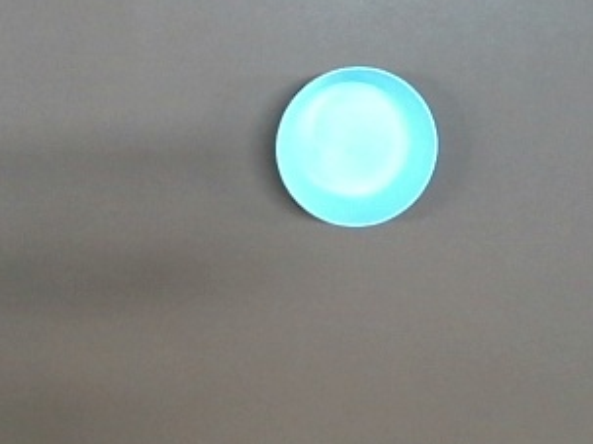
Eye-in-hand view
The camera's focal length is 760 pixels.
Query: need width of the blue bowl seen at column 355, row 147
A. 7.0 centimetres
B. 12.6 centimetres
Result: B
Query: What is the depth value of the blue bowl seen at column 355, row 147?
A. 28.4 centimetres
B. 6.3 centimetres
C. 60.0 centimetres
D. 13.4 centimetres
Result: C
